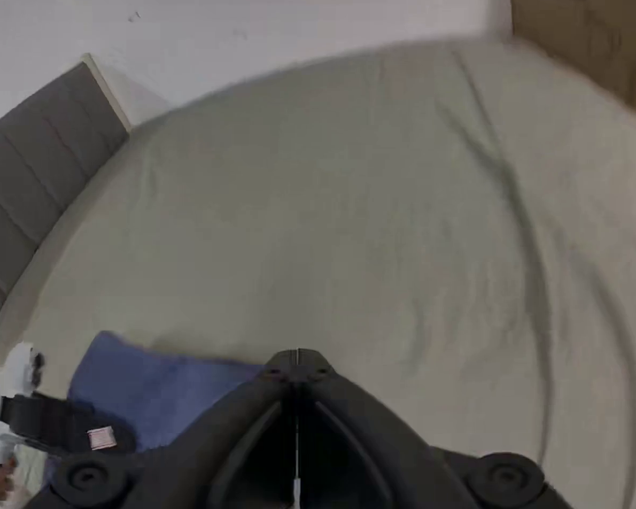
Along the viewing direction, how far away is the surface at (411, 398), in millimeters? The estimated depth of the surface at (411, 398) from the camera is 223 millimeters.
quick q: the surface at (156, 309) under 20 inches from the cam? Yes.
